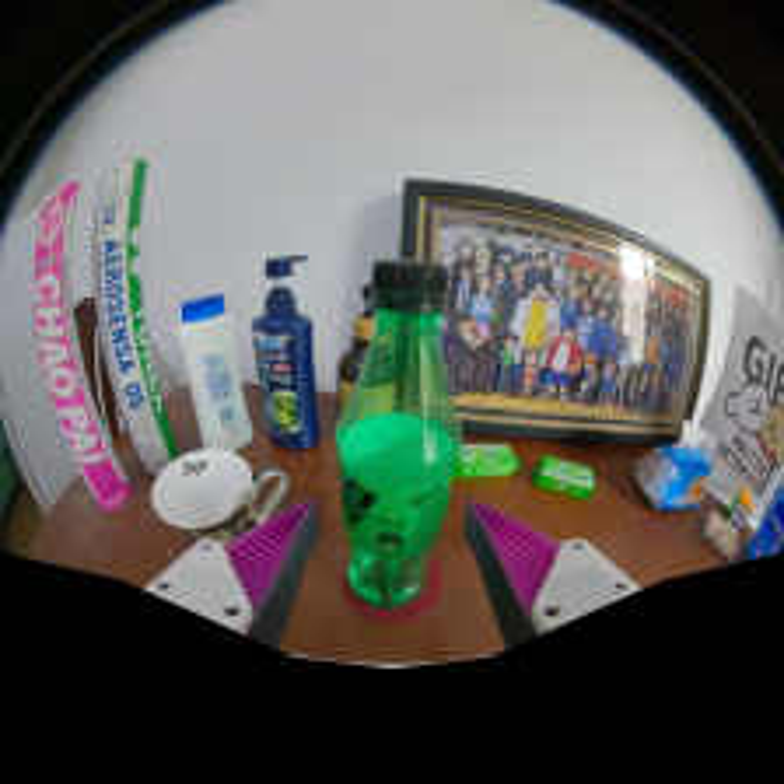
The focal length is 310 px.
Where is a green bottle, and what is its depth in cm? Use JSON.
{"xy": [397, 435], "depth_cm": 12.5}
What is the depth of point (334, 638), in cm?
17.7
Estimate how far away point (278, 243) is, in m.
0.438
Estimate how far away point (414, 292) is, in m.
0.107
